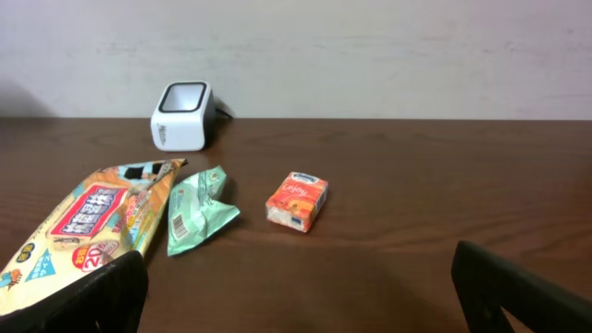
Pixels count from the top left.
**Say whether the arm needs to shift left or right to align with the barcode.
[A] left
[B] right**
[A] left

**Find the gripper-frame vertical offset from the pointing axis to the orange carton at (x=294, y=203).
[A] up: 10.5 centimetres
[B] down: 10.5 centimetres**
[B] down: 10.5 centimetres

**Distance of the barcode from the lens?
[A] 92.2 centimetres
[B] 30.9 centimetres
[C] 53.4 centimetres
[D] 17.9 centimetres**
[B] 30.9 centimetres

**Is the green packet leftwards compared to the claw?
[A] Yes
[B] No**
[A] Yes

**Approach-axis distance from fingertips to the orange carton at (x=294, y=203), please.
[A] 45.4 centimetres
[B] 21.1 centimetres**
[B] 21.1 centimetres

